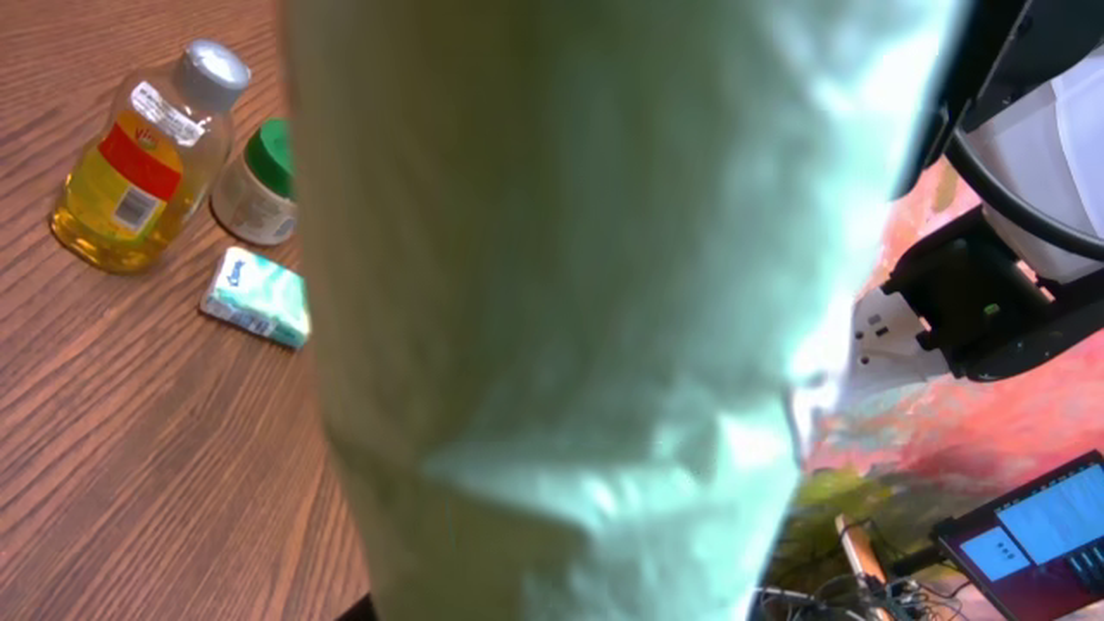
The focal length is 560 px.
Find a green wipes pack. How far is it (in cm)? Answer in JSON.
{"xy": [254, 299], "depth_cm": 39.3}
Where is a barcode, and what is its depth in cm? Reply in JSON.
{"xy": [135, 207], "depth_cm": 32.5}
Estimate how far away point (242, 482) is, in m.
0.348
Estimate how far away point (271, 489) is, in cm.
36.0
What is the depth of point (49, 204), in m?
0.350
